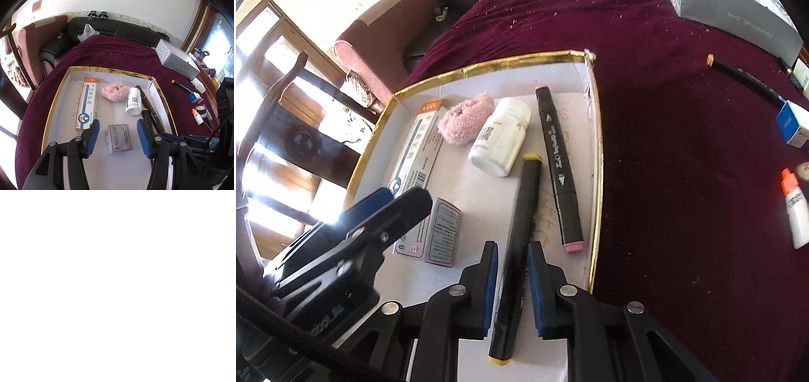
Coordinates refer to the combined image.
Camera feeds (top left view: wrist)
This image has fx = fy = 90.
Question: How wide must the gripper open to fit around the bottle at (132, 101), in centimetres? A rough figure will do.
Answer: I'd put it at 3 cm.

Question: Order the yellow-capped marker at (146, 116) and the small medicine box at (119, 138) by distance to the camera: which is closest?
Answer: The small medicine box sits closer.

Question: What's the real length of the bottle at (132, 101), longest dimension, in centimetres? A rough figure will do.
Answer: Best guess, 6 cm.

